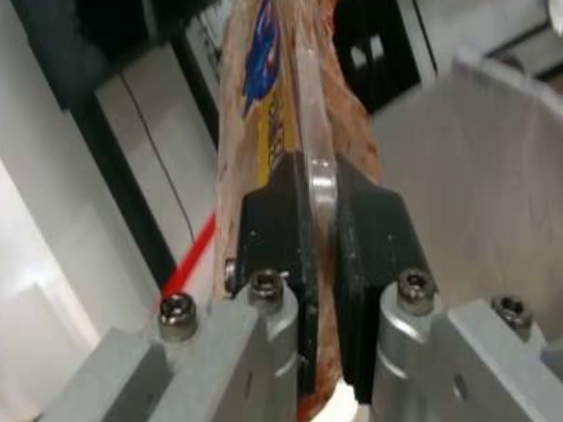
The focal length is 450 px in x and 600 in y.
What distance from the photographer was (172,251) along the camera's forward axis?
1.083 m

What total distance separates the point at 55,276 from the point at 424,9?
2.184m

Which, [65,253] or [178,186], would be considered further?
[178,186]

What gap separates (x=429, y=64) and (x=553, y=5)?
0.828 metres

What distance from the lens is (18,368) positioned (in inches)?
37.42

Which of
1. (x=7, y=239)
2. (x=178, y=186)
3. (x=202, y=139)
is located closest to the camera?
(x=7, y=239)

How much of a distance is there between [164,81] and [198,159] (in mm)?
200

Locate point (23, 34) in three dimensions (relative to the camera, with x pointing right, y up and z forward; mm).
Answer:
(-519, 266, 878)

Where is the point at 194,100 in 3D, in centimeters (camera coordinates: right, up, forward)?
(-27.1, 25.8, 138.2)

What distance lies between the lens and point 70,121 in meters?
0.949

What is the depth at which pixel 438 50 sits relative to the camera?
8.198ft

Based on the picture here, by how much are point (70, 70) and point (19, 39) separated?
0.233m

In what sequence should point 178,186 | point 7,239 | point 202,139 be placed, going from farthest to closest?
1. point 202,139
2. point 178,186
3. point 7,239

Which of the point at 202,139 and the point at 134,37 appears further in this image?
the point at 202,139

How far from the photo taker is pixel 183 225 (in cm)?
115.9

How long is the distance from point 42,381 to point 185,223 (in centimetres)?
42.1

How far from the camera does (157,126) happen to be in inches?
45.51

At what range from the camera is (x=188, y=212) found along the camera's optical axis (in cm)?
119.8

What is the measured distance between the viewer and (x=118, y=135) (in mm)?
984

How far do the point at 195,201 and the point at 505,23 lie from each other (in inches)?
79.20

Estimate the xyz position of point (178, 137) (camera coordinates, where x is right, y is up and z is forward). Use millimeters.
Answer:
(-287, 154, 1246)

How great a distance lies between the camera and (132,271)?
1.046 meters
